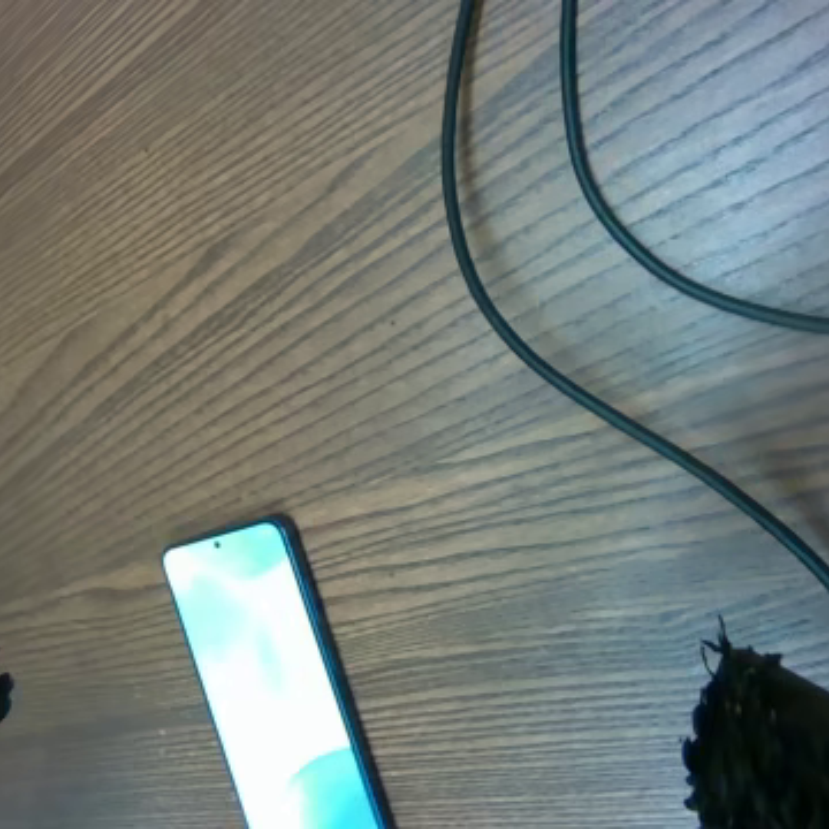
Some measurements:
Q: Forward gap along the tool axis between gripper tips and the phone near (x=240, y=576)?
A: It's 19.5 centimeters.
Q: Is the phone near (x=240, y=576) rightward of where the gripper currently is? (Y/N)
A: N
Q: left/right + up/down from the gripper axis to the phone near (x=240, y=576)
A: Shift 4.8 centimeters left and 13.0 centimeters down.
